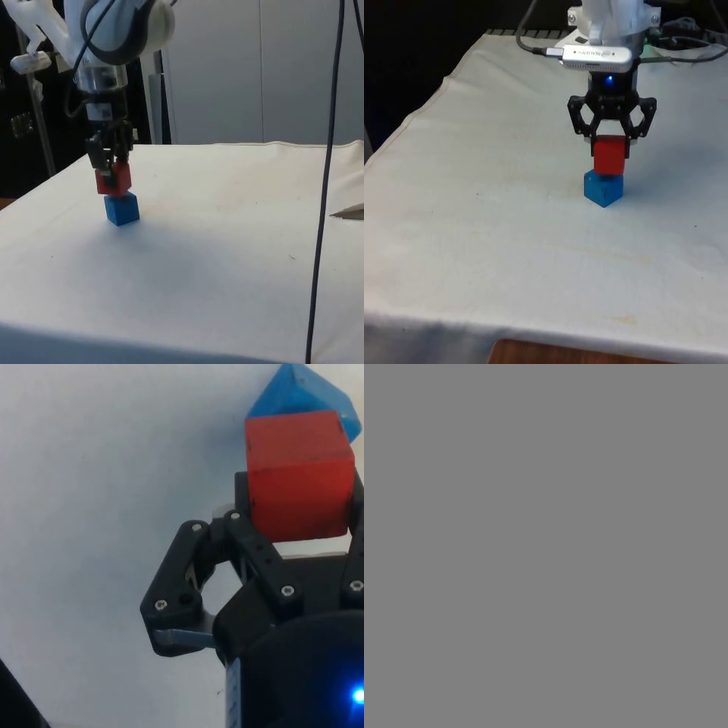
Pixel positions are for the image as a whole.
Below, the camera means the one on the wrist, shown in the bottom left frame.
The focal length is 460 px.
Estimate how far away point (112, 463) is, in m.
0.344
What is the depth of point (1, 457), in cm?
34.2
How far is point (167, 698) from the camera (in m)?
0.553
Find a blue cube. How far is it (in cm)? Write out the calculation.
Pixel: (308, 398)
Endpoints: (265, 388), (355, 410)
Span in pixels = sqrt((355 - 265)^2 + (410 - 388)^2) = 93 px
Physical span: about 5.8 cm
Distance = focal length * physical span / span in pixels = 460 * 5.8 / 93 = 28.7 cm
